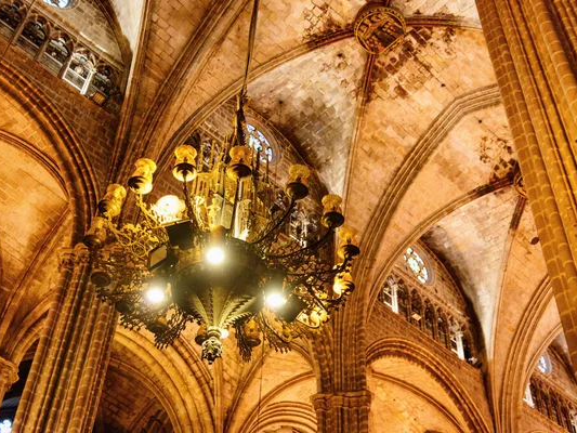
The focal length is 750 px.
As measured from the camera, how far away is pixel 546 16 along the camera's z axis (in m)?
6.65

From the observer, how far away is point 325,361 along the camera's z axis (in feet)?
44.5

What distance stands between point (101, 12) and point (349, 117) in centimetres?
544

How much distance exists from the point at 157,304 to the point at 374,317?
8.44m

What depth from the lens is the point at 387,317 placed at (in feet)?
53.6

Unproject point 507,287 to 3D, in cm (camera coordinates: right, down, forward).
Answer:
(539, 175, 1848)

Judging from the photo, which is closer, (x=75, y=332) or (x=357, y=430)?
(x=75, y=332)

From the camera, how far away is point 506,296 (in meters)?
18.5

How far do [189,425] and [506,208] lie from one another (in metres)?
8.89

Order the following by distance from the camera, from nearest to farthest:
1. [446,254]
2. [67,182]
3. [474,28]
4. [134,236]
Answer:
[134,236]
[67,182]
[474,28]
[446,254]

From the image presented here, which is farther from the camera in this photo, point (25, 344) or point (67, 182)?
point (25, 344)

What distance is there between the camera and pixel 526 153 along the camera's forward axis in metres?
6.16

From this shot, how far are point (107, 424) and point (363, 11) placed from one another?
37.7 ft

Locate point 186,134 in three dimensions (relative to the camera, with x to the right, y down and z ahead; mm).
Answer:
(-1746, -1403, 12931)

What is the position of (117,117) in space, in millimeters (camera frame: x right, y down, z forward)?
(-2843, -1646, 12535)

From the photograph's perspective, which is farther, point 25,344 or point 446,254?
point 446,254

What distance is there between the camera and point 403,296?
1751 centimetres

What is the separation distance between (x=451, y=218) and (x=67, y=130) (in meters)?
10.3

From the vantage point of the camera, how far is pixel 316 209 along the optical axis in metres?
16.4

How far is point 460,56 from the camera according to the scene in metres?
14.9

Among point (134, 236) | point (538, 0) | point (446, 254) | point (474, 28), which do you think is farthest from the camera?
point (446, 254)

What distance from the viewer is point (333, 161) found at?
1638 cm

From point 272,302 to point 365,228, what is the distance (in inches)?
305
